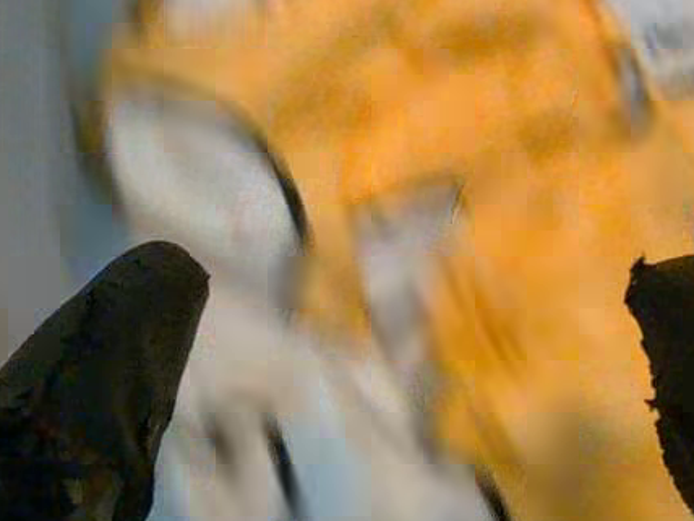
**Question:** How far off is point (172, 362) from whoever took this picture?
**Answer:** 0.088 m from the camera.

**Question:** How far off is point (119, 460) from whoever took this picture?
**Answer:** 0.070 m from the camera.

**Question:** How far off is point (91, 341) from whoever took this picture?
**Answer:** 0.075 m from the camera.

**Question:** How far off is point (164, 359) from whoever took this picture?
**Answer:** 0.086 m from the camera.

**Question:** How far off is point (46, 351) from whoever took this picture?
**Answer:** 0.072 m from the camera.

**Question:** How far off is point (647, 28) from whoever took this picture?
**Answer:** 0.329 m from the camera.

